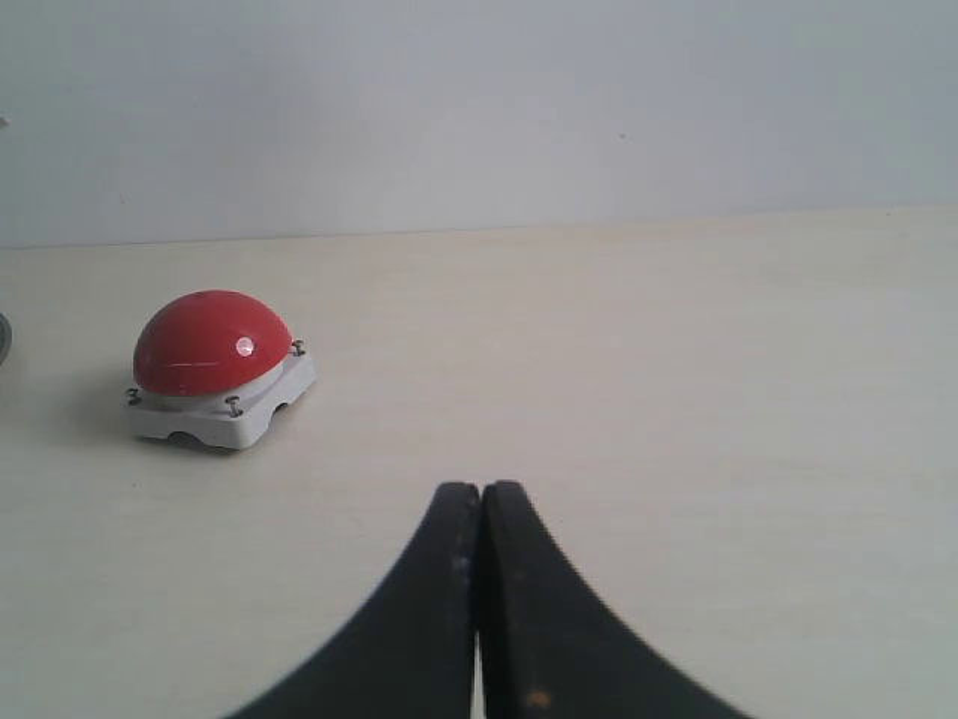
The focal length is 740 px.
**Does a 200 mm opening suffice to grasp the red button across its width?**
Yes.

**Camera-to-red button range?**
416 mm.

